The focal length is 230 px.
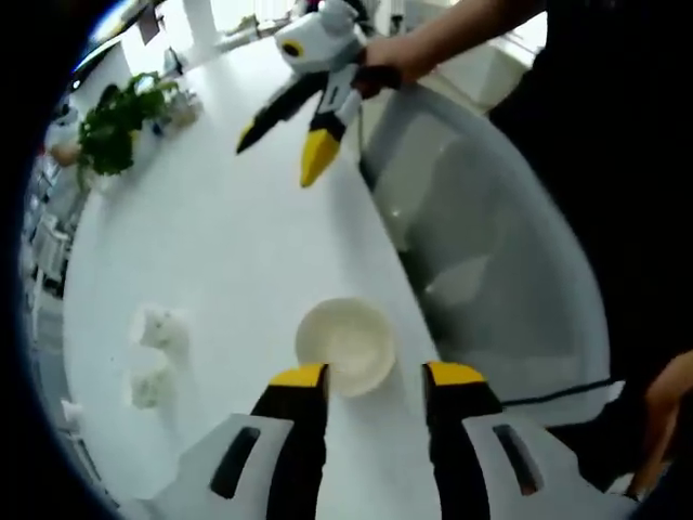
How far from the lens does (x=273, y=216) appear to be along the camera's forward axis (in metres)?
0.307

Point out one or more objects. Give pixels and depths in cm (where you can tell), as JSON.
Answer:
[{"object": "white table", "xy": [217, 249], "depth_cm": 28.5}, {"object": "plant", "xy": [119, 121]}, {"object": "paper cup", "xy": [347, 345], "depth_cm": 16.2}]

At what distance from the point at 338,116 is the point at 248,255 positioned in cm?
21.8

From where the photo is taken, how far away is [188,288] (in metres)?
0.262

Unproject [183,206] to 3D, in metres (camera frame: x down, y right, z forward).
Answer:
(-0.112, -0.354, 0.314)

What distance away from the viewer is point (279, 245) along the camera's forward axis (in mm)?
290

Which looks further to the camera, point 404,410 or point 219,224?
point 219,224

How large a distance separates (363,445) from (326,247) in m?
0.251

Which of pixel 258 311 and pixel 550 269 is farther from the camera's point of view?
pixel 258 311

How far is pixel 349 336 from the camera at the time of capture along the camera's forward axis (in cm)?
16.3

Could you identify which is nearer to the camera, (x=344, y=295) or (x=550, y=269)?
(x=550, y=269)

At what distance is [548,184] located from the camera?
16.1 cm

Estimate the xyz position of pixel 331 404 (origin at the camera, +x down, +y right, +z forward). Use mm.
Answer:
(156, -45, 224)

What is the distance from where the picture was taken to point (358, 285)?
27.6cm

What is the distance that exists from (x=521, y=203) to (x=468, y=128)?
100mm

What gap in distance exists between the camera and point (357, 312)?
6.52 inches

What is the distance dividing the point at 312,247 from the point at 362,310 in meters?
0.154

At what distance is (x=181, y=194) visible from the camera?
32.4 cm
